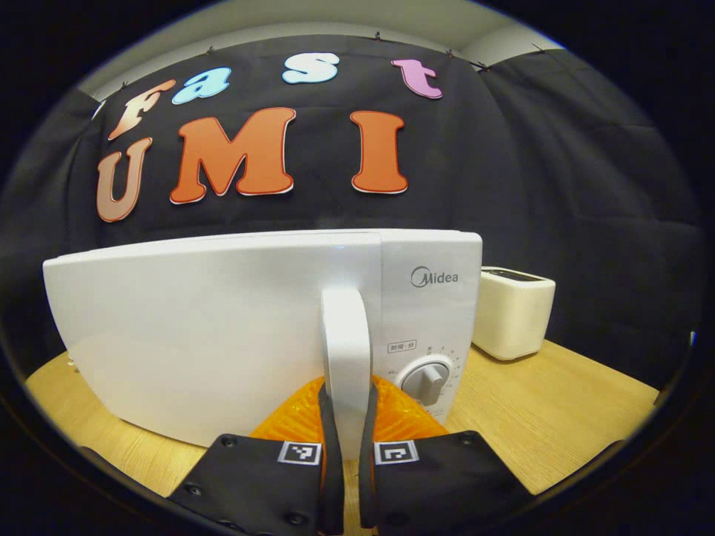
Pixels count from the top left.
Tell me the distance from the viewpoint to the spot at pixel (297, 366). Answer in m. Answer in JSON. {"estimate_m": 0.125}
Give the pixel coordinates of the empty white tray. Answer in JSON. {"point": null}
